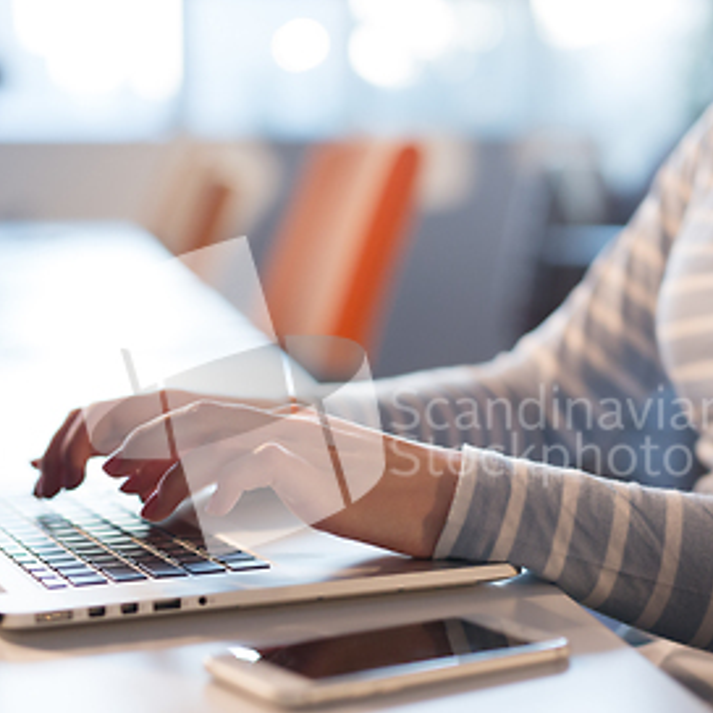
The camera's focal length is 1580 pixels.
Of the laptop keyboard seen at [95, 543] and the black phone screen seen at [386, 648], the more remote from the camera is the laptop keyboard.
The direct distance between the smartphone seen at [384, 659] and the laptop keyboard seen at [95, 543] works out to 7in.
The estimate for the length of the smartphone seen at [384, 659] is 5in.
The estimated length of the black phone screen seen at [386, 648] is 4in.
